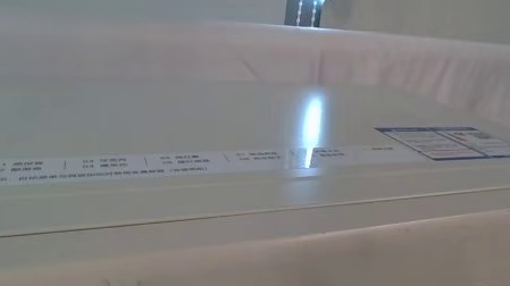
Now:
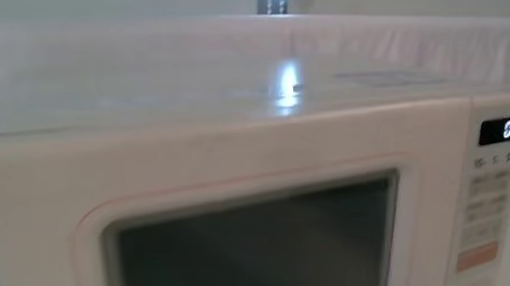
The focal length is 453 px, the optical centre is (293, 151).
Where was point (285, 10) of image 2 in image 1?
[318, 20]
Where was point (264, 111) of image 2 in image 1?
[247, 222]
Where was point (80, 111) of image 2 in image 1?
out of view
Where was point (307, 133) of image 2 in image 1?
[322, 267]
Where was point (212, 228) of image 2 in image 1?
out of view
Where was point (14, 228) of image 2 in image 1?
out of view
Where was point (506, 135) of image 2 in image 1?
out of view
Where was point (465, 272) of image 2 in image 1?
out of view
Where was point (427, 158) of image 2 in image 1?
out of view
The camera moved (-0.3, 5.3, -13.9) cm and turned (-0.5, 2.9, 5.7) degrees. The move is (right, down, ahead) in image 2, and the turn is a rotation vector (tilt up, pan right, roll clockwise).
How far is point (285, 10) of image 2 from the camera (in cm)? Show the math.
In image 1: (318, 20)
Lens distortion: small
With the camera's turn undone = (318, 20) rotated by (0.5, -2.9, -5.7) degrees = (282, 15)
Disparity in y = 15 - 10 = 5 px, too small to triangulate
Estimated depth ~ 89.8 cm
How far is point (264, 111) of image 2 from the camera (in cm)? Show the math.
In image 1: (247, 222)
Lens distortion: small
With the camera's turn undone = (247, 222) rotated by (0.5, -2.9, -5.7) degrees = (231, 224)
Disparity in y = 224 - 111 = 113 px
Pixels from centre = 224 - 151 = 73 px
Depth = (focal length * move down - pixels from centre * move ahead) / disparity = (453 * 5.3 - 73 * (-13.9)) / 113 = (2400.9 - (-1014.7)) / 113 = 3415.6 / 113 = 30.2 cm
